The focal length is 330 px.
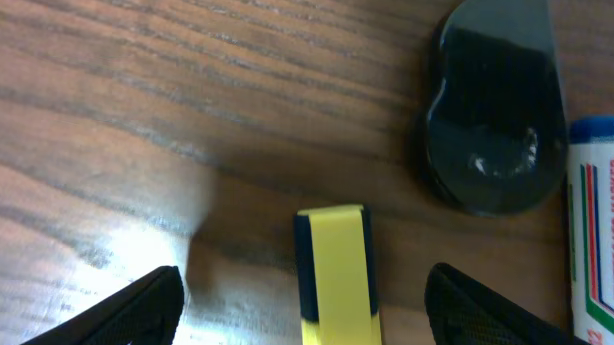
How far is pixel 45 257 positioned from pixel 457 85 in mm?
141

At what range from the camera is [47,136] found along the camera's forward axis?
0.334ft

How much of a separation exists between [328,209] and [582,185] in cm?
8.6

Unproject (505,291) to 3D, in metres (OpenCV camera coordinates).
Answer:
(0.072, 0.043, 0.119)

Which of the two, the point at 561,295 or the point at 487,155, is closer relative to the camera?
the point at 487,155

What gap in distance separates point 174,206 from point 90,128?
1.45 inches

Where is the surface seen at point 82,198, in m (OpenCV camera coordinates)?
(-0.073, 0.008, 0.104)

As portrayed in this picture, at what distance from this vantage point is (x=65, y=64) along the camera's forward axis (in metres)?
0.102

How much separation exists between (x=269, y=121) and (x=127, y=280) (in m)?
0.071

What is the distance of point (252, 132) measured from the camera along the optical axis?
4.26 inches

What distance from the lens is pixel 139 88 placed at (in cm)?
10.4

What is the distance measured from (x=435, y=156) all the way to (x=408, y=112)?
2.3 centimetres

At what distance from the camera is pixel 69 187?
10.3 centimetres

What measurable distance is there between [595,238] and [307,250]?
0.312 feet

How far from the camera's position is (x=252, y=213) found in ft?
0.359

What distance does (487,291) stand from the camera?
0.076 metres

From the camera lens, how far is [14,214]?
102 millimetres

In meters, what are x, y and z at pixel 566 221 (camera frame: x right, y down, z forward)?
(0.095, 0.018, 0.119)

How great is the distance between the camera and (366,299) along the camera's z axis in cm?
9.7
